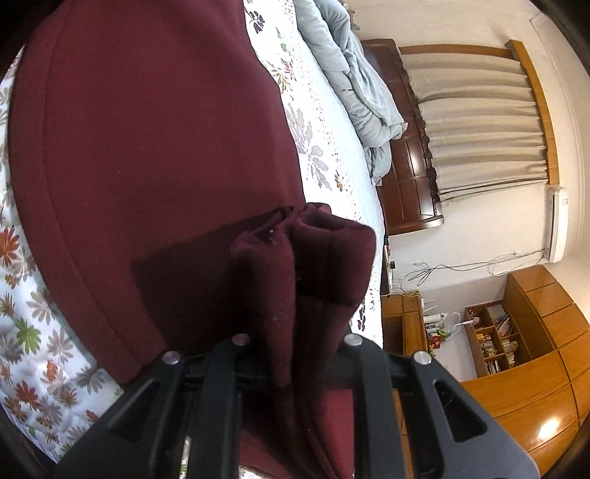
**Question:** What is the depth value of point (395, 134) (feet)?
**Answer:** roughly 4.1 ft

**Question:** What's the range from the camera to point (422, 91) (feet)?
**Answer:** roughly 4.3 ft

**Question:** does the camera sit more than 2.9 ft from point (448, 250)
True or false?
**Answer:** true

**Question:** Between point (448, 250) and point (422, 91), what's the distance (feet)?
**Answer:** roughly 4.8 ft

**Question:** Point (327, 340) or point (468, 345): which one is nearer the camera?
**Answer:** point (327, 340)

**Question:** What's the distance to point (439, 346) from the camera position (feet)?
**Answer:** roughly 6.1 ft

